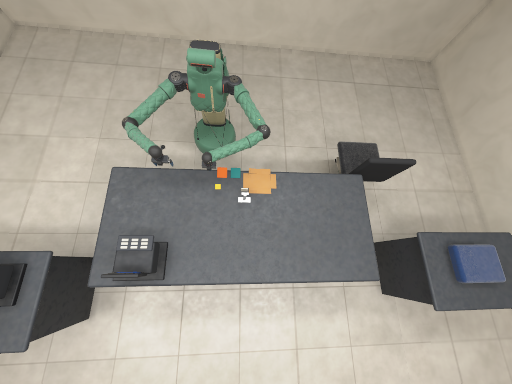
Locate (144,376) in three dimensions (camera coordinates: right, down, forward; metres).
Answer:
(-1.067, 1.765, 2.080)

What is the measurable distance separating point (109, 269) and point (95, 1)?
351.4 centimetres

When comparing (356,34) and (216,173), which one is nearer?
(216,173)

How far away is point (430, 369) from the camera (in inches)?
92.63

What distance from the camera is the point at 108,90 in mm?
2986

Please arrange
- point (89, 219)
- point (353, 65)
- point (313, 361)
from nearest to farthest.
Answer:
point (313, 361), point (89, 219), point (353, 65)

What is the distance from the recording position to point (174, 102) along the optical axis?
3.037m

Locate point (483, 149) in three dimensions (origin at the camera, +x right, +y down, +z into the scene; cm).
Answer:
(311.9, -58.3, 297.9)

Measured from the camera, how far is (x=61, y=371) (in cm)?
202.7

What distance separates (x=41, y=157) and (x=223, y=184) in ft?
7.923

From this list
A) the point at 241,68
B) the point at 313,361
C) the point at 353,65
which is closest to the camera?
the point at 313,361

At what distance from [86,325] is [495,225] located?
4.920 m

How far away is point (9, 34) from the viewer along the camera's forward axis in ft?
10.102

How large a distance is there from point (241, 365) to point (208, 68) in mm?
2800

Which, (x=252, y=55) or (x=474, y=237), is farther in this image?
(x=252, y=55)

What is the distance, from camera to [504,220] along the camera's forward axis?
8.964 ft

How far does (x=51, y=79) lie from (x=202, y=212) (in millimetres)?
3083

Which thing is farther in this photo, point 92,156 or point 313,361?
point 92,156

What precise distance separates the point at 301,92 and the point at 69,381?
4280mm

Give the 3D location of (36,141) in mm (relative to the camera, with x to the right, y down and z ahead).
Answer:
(-2692, -619, 2665)

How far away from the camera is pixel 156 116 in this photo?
9.648 feet

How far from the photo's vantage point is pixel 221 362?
217.7 centimetres

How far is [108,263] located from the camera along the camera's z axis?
64.68 inches
